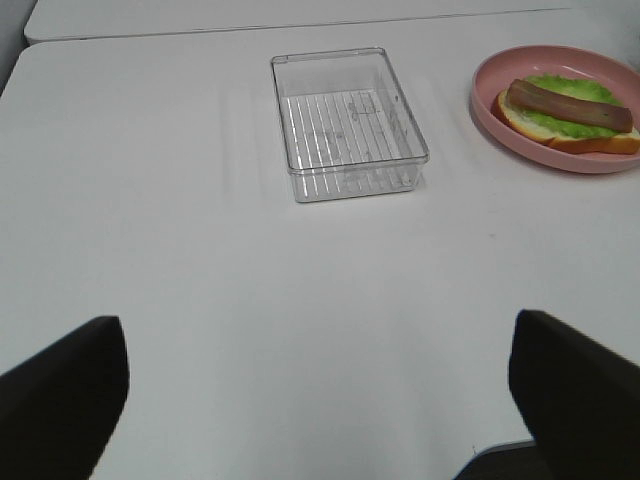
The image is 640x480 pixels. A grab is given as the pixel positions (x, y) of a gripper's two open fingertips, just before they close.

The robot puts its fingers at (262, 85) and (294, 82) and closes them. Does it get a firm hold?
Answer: No

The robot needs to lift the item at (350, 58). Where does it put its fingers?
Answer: [[270, 139], [296, 137]]

